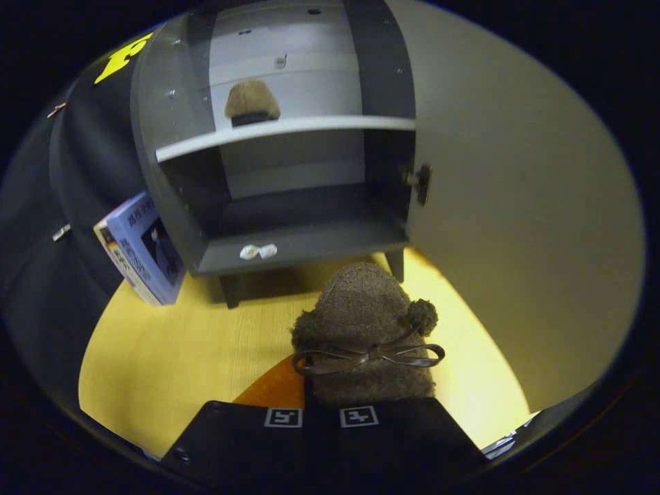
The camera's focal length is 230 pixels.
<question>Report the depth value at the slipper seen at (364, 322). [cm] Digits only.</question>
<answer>11.8</answer>
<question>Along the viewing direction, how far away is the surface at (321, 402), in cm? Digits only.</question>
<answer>7.4</answer>
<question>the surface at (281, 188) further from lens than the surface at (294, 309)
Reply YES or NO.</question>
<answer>YES.</answer>
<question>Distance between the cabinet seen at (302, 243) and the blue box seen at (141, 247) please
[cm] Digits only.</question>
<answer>29.8</answer>
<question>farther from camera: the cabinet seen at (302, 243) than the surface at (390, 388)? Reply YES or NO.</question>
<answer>YES.</answer>
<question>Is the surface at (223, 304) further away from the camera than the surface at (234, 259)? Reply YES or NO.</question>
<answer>YES.</answer>
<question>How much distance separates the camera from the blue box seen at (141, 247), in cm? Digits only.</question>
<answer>30.0</answer>
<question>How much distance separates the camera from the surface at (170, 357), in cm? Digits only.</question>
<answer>26.1</answer>
